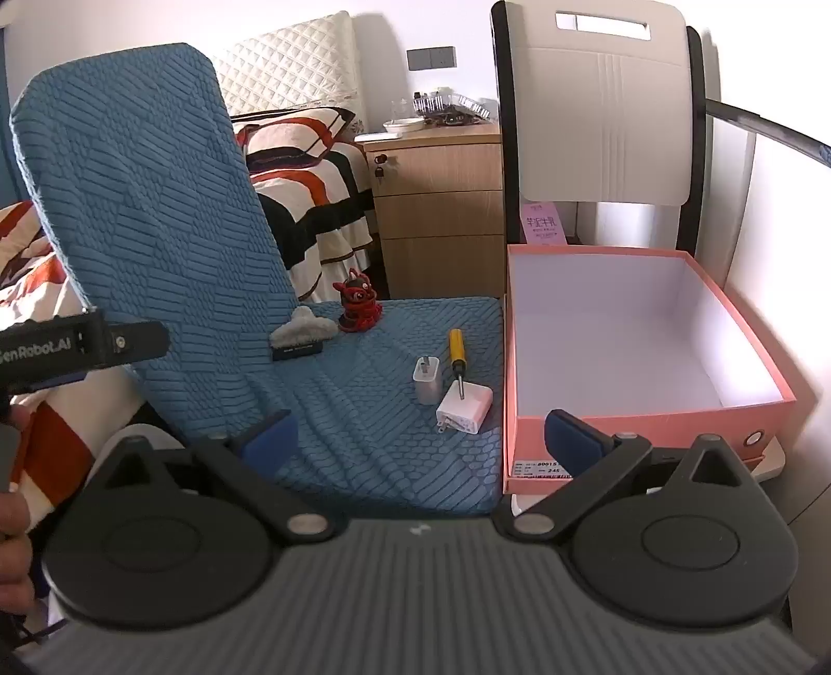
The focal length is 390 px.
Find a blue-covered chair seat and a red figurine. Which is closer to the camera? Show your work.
Blue-covered chair seat: pixel (364, 442), depth ~ 43.1 cm
Red figurine: pixel (359, 308), depth ~ 59.1 cm
Compare the depths: 43.1 < 59.1
Closer: blue-covered chair seat
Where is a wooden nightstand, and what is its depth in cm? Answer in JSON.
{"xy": [437, 208], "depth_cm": 110.7}
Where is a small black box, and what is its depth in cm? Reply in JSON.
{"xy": [297, 352], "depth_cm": 57.9}
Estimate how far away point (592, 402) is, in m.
0.433
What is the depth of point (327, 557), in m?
0.048
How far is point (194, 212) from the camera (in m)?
0.443
